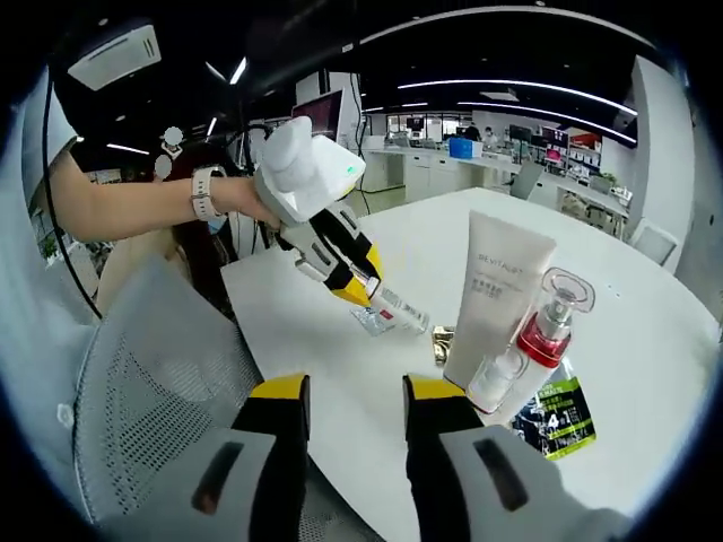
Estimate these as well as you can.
| deeper object, the spot at 193,209 vs the spot at 549,272 | spot at 193,209 |
| distance from camera to the spot at 536,290 (mm) | 116 |
| the spot at 327,353 depth estimate (mm) | 279 |
| lens-to-spot at 404,314 distance (mm) | 272 |
